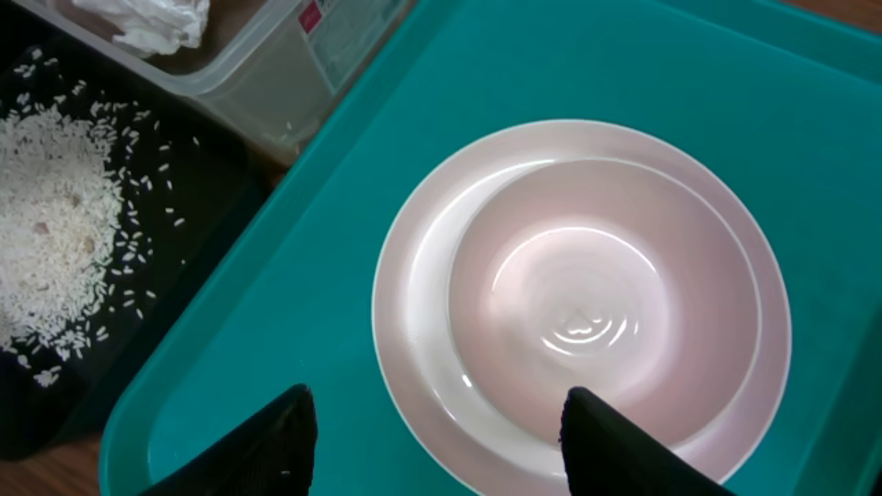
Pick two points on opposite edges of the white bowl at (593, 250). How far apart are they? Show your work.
Physical span: about 18.5 cm
Edges: (374, 307), (787, 307)
Span in pixels = 787 - 374 = 413 px
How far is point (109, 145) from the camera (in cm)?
29.3
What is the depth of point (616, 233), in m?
0.23
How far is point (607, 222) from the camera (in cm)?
22.7
